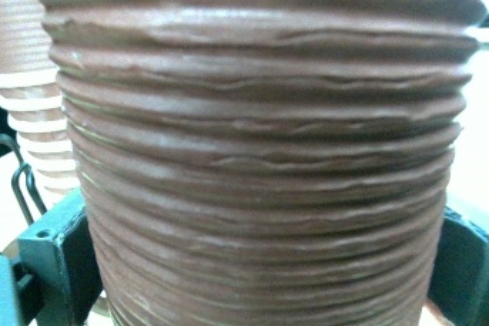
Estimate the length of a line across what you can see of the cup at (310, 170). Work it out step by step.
Actual span ≈ 6.3 cm
Edge pixels: (79, 170), (449, 170)
Span in the image = 449 − 79 = 370 px
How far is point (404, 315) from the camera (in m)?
0.058
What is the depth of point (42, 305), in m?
0.068
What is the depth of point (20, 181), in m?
0.248
